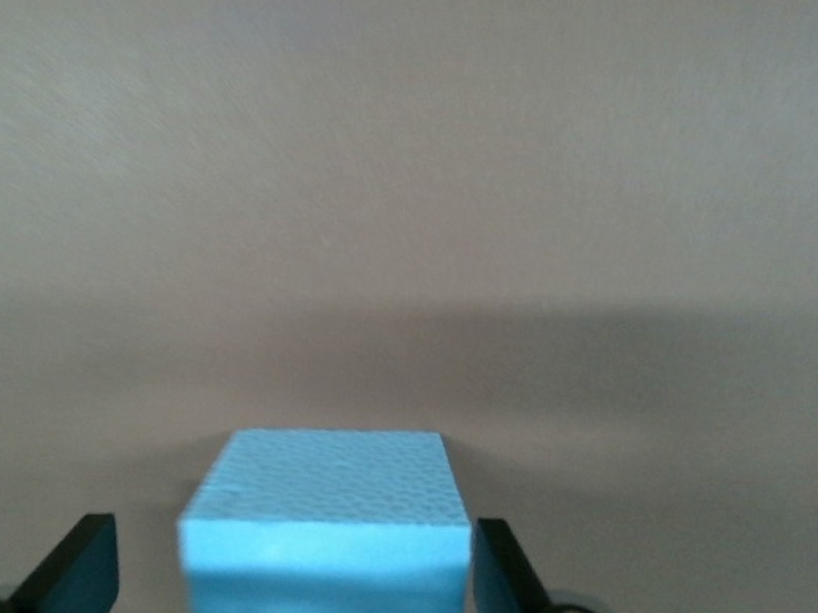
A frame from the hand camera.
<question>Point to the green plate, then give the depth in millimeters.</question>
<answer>I don't see a green plate.</answer>
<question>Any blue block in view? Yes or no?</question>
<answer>Yes</answer>
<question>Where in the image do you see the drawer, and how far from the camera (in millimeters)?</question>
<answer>I don't see any drawer in this image.</answer>
